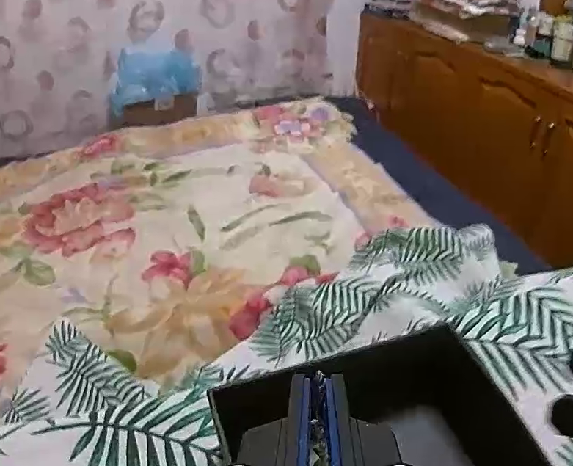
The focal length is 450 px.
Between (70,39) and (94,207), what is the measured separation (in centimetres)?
107.2

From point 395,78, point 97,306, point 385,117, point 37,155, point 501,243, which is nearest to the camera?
point 97,306

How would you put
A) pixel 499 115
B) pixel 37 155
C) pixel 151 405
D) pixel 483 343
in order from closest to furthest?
pixel 151 405 → pixel 483 343 → pixel 37 155 → pixel 499 115

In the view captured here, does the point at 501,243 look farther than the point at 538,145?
No

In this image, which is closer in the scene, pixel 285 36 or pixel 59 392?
pixel 59 392

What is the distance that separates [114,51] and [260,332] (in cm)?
156.0

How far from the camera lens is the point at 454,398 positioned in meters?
0.216

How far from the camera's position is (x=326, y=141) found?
1232mm

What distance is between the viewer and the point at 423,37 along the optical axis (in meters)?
1.656

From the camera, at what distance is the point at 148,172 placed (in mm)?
1079

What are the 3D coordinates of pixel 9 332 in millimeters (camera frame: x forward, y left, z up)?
(627, 456, -149)

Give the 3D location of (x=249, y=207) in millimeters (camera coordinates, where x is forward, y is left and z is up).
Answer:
(948, 77, 54)

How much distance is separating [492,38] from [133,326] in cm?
157.6

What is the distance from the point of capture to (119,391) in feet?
1.658

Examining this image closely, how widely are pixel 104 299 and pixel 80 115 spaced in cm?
136.4

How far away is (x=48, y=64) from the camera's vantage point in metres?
1.587

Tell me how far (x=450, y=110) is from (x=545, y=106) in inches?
17.90

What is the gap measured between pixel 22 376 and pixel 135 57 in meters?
1.543

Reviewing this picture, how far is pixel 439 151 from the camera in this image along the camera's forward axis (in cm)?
173.1

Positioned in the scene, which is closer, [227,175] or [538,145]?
[227,175]

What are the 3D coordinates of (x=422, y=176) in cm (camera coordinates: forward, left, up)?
(108.2, -33.4, 14.4)

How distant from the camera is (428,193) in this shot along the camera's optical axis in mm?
1016

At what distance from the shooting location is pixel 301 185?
103.0 centimetres
